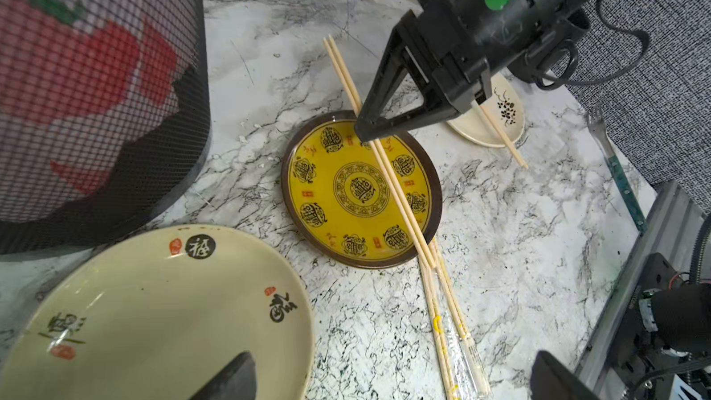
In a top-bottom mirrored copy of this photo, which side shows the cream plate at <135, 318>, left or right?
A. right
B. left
B
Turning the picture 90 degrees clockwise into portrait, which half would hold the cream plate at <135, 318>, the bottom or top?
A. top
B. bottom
A
